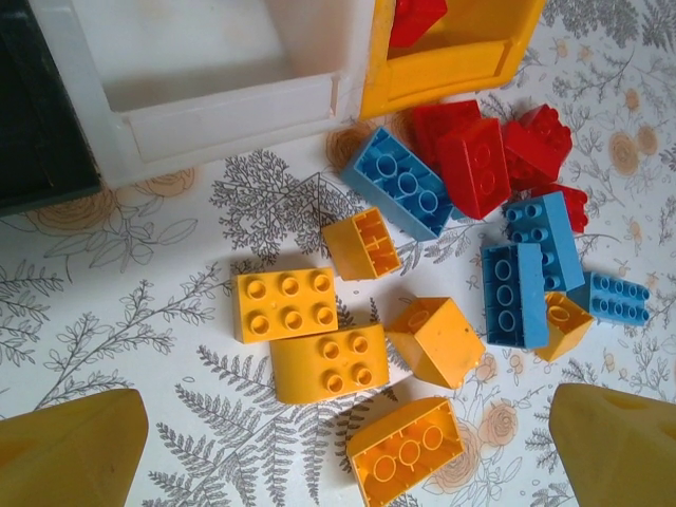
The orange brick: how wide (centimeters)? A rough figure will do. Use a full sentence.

To grasp the orange brick, the gripper must open about 3 centimetres.

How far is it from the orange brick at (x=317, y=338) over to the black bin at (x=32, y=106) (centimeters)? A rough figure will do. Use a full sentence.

The direct distance between the orange brick and the black bin works out to 14 centimetres.

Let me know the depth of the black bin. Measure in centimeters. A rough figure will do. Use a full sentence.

Relative to the camera, the black bin sits at a depth of 13 centimetres.

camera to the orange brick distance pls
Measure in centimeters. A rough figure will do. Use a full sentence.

In this image, the depth of the orange brick is roughly 20 centimetres.

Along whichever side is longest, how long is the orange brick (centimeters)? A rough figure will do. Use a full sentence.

The length of the orange brick is about 6 centimetres.

